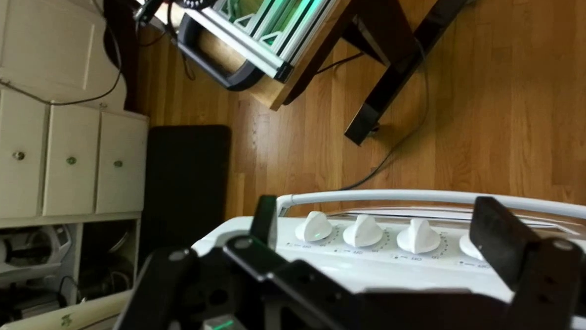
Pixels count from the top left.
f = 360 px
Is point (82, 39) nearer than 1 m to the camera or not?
No.
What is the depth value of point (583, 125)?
Point (583, 125) sits about 1.09 m away.
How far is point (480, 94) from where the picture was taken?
About 1.22 m from the camera.
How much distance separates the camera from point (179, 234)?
The camera is 1.79 m from point (179, 234).
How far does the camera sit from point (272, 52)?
0.66 m.
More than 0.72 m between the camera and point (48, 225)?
Yes.
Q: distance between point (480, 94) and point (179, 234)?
I get 1.45 m.
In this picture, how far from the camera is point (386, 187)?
Somewhere near 1.33 m.
